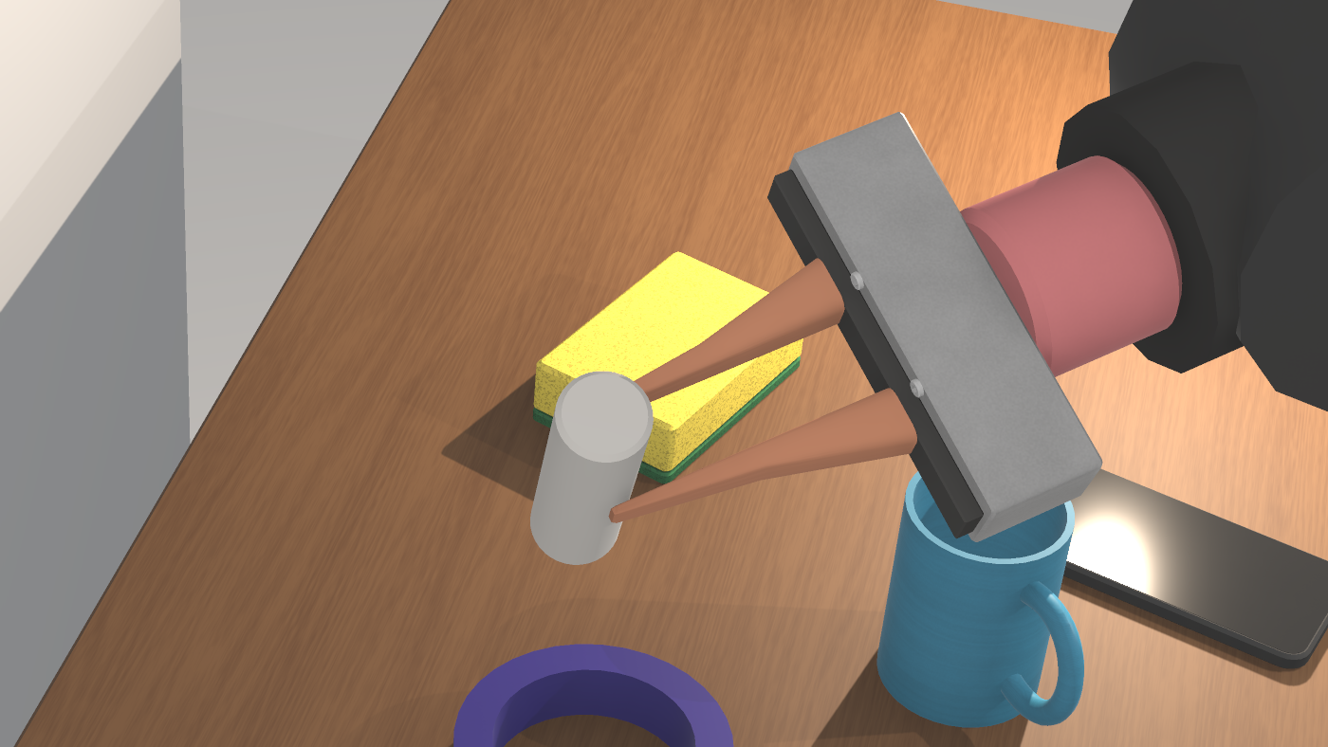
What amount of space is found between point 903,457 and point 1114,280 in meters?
0.499

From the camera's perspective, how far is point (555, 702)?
44.03 inches

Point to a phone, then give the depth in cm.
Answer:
(1199, 571), 121.1 cm

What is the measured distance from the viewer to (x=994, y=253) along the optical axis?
77.6 cm

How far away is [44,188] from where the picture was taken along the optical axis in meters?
1.552

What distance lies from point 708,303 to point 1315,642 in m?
0.303

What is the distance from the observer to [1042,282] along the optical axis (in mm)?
767

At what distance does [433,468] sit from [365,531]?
5.0 centimetres

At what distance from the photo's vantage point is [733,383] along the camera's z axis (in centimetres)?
125.5

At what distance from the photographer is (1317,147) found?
0.756 metres

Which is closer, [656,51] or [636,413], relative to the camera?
[636,413]

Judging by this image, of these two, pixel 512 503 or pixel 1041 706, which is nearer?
pixel 1041 706

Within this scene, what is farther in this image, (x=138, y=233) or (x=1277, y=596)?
(x=138, y=233)

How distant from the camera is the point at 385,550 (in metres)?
1.192

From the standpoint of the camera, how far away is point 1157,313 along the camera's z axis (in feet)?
2.576

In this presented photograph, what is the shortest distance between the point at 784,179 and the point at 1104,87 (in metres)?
0.769

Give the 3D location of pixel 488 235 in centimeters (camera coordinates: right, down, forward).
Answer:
(-8.3, -6.5, 137.4)

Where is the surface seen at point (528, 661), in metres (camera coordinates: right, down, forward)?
(-0.052, 0.110, 1.113)
